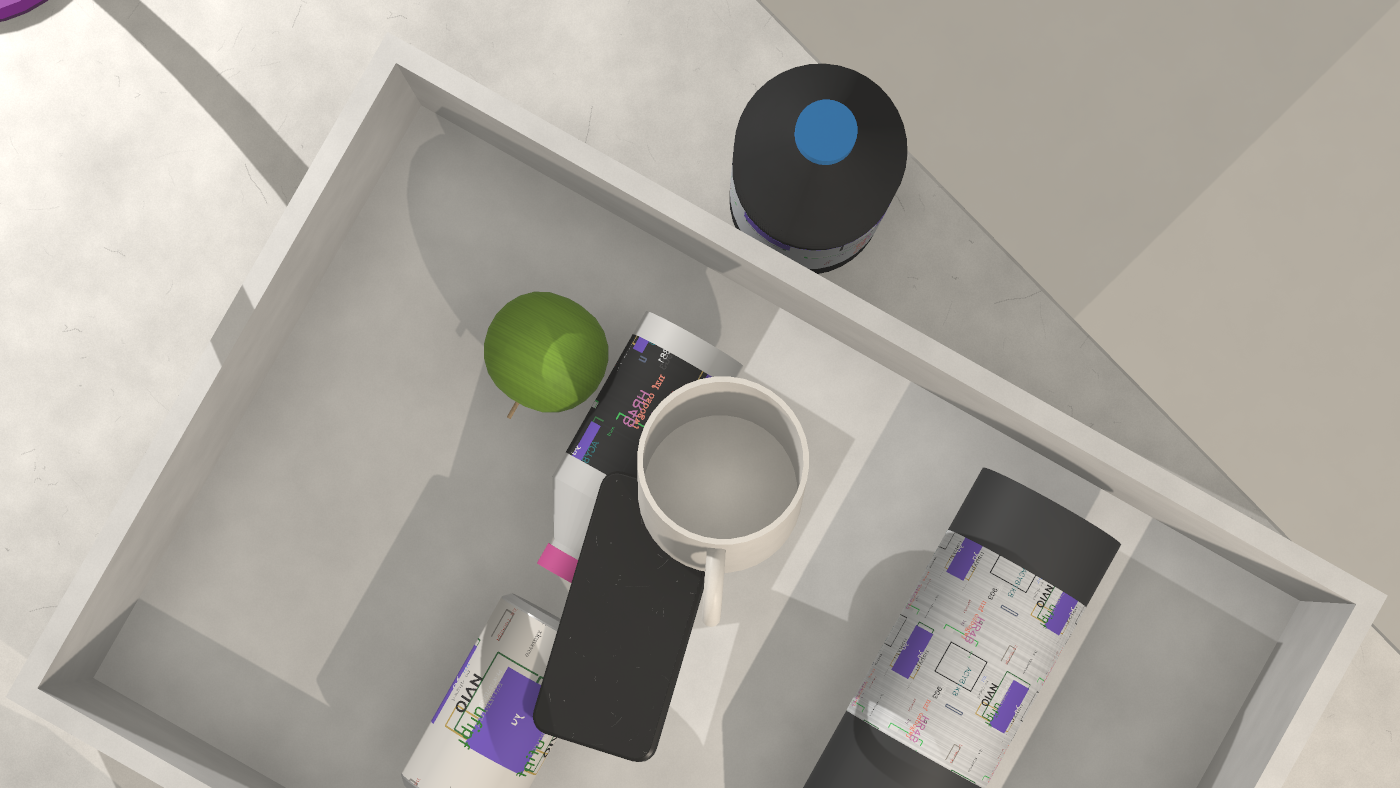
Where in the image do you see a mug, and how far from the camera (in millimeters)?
(721,478), 1875 millimeters

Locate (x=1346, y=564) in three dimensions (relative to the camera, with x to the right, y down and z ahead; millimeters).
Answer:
(545, 144, 2910)

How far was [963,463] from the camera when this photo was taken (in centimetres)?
196.8

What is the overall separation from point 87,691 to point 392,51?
39.3 cm

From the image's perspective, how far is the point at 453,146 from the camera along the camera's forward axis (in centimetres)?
197.7

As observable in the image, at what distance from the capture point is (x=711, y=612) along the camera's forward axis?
70.82 inches

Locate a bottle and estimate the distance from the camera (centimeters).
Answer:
[816, 164], 168.5 centimeters

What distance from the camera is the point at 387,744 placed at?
1.960 m

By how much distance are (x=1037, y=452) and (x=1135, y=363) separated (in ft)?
3.182

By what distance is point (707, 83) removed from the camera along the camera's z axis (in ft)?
6.502

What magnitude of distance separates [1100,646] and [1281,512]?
986 millimetres

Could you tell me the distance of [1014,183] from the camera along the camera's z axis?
2926 millimetres

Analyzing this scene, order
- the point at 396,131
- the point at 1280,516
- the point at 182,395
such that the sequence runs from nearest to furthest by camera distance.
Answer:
the point at 182,395 → the point at 396,131 → the point at 1280,516

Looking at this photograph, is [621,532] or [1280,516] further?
[1280,516]

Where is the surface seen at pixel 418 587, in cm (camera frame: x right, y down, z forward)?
(-16.0, 11.0, 196.4)

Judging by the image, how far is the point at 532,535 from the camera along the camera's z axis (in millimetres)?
1966

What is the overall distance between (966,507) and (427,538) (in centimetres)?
30.8

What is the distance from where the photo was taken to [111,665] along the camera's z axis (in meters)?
1.962

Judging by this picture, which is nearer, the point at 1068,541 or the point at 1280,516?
the point at 1068,541
